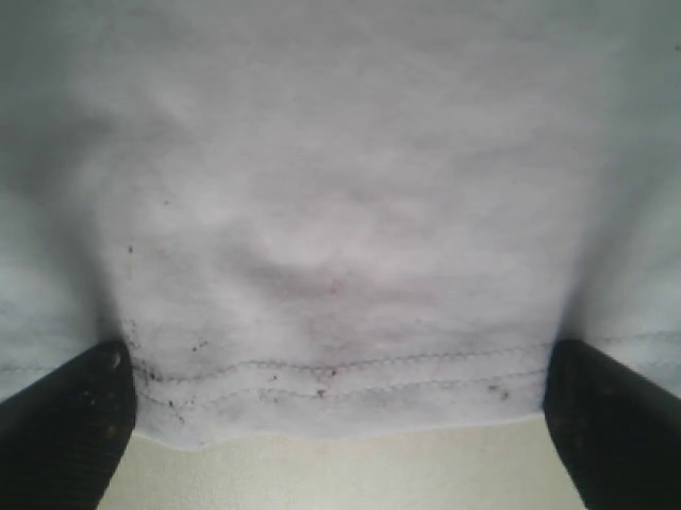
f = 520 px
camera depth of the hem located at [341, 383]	0.12m
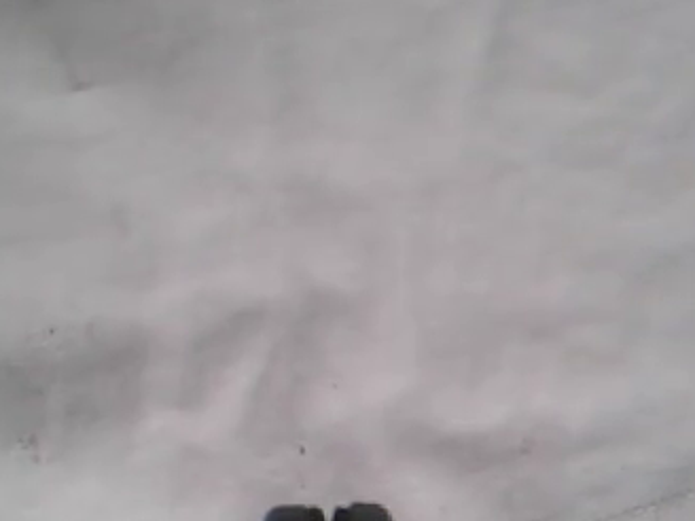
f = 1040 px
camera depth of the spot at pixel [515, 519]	0.20m
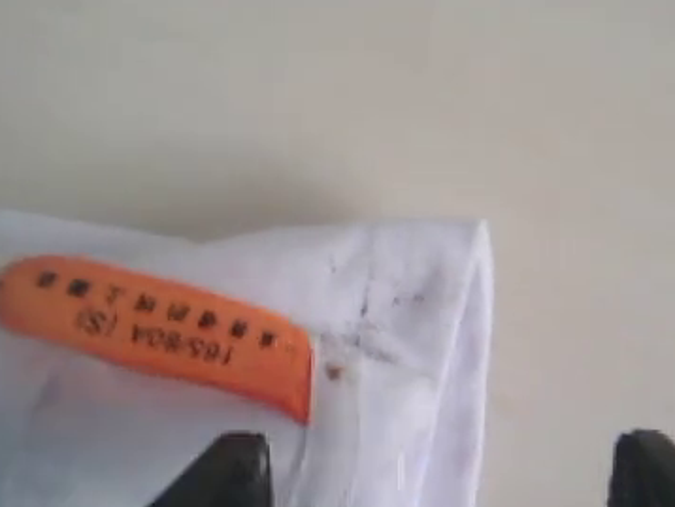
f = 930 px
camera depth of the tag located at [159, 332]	0.16m
